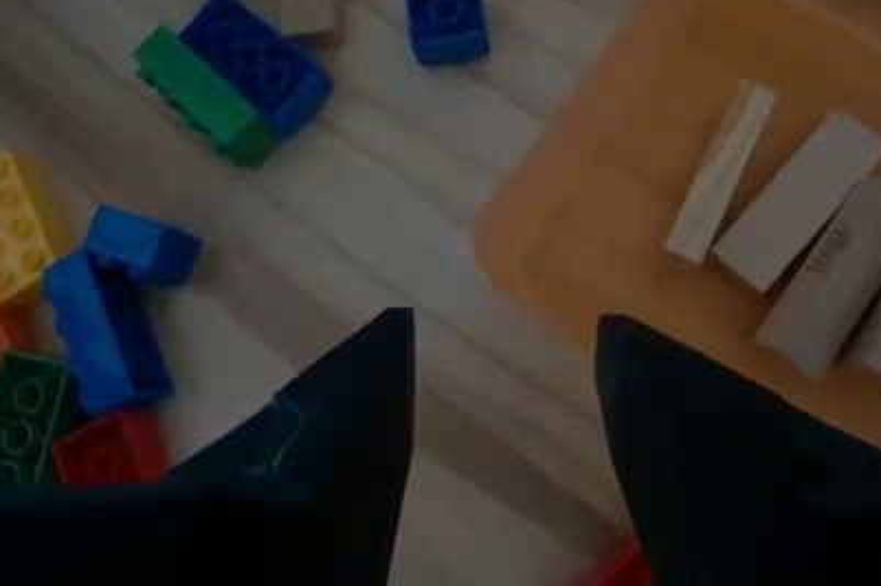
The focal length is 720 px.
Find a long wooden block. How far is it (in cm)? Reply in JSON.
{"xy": [774, 231], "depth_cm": 26.2}
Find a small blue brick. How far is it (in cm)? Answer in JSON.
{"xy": [128, 240], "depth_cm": 28.2}
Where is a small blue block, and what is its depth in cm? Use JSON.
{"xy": [447, 16], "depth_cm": 30.3}
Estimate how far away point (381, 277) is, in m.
0.297
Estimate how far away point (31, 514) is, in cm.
3.5
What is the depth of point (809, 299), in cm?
25.1
